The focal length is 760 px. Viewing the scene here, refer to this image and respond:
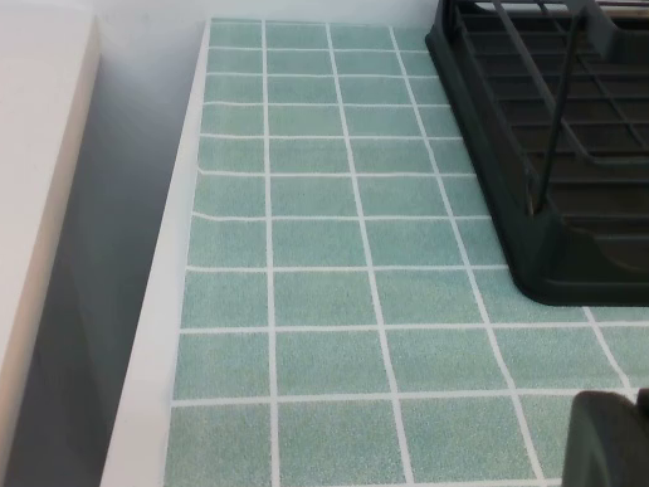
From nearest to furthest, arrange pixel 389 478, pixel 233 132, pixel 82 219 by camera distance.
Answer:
pixel 389 478, pixel 233 132, pixel 82 219

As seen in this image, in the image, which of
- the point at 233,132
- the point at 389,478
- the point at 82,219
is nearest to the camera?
the point at 389,478

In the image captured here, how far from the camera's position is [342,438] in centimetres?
32.0

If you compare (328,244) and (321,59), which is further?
(321,59)

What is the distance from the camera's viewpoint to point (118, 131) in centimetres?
67.7

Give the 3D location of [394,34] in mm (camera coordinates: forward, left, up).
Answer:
(632, -57, 172)

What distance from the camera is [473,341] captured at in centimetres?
37.1

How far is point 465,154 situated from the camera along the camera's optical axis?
1.653 ft

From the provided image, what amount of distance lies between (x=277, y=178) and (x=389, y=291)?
11.1 cm

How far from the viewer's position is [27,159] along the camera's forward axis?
18.62 inches

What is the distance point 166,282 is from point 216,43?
265 millimetres

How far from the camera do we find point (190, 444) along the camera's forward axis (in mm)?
312

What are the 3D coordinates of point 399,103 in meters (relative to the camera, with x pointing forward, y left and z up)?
(0.546, -0.053, 0.100)

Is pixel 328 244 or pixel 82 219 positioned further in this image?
pixel 82 219

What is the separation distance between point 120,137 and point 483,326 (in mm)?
420

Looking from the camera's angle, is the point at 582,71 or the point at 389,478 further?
the point at 582,71

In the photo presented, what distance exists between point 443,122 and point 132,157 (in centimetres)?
30.2

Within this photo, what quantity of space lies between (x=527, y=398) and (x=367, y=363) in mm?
74

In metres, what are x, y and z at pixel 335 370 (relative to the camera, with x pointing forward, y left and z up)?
(0.349, -0.005, -0.059)

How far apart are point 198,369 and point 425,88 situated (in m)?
0.313

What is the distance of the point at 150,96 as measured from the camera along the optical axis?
65.9cm

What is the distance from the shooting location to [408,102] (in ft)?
1.804

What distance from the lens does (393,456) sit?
1.035ft
